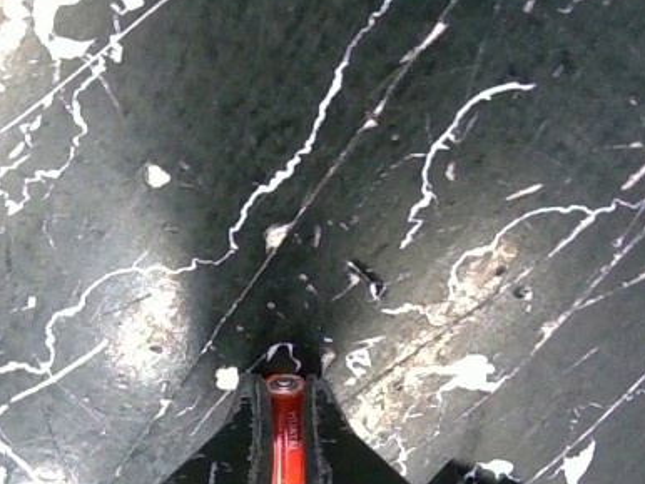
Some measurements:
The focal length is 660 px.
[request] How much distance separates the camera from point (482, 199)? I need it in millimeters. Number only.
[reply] 138
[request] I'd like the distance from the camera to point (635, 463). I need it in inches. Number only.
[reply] 6.5
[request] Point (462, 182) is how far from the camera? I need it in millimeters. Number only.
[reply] 137
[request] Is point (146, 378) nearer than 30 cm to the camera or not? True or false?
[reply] true
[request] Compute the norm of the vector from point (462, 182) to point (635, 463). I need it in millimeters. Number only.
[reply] 90
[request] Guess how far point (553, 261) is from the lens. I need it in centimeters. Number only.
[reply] 14.4
